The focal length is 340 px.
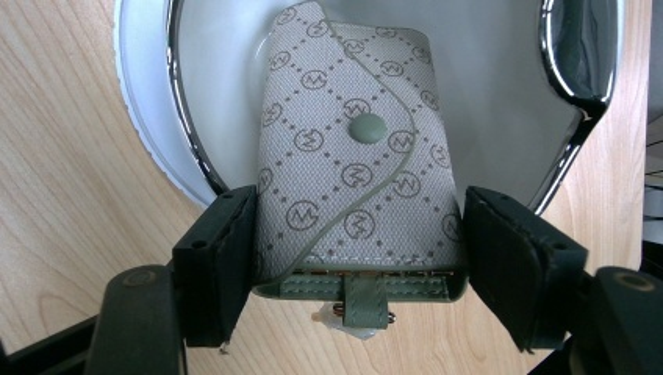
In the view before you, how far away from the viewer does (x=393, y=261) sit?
0.267 ft

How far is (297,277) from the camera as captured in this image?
0.085m

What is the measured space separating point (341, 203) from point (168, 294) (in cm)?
4.4

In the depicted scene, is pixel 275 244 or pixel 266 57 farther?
pixel 266 57

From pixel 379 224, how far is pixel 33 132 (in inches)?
5.64

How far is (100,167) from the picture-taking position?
147 millimetres

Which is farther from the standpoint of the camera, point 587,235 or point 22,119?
point 587,235

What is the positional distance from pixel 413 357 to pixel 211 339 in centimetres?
22.9

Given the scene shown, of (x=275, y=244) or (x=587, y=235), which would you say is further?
(x=587, y=235)

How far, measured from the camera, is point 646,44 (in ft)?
0.951

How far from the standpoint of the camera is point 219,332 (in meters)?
0.069

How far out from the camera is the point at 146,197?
0.157 meters

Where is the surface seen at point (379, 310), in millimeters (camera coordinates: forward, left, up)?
(81, -11, -29)

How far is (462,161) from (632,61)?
0.289m

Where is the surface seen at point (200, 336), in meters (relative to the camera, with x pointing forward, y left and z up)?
(0.069, 0.027, -0.031)

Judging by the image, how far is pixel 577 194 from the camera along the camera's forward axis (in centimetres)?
30.0

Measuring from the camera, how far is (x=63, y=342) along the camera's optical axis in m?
0.060

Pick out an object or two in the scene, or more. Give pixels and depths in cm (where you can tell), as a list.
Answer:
- grey monogrammed key pouch (355,157)
- white dish (143,94): 13.6 cm
